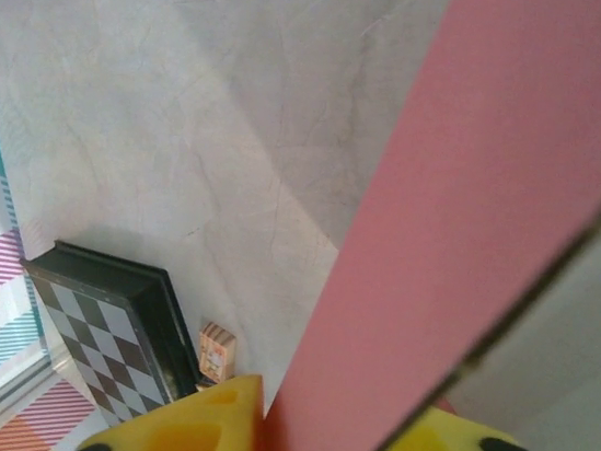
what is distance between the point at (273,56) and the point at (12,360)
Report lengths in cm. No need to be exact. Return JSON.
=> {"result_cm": 72}
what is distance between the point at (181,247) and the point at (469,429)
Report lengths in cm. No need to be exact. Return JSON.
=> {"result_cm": 30}
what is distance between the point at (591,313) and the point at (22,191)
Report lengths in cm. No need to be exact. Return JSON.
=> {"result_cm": 50}
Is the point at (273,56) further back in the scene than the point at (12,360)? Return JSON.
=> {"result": false}
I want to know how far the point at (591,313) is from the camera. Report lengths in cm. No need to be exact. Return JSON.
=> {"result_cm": 20}
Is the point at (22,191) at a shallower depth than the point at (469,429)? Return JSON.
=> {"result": false}
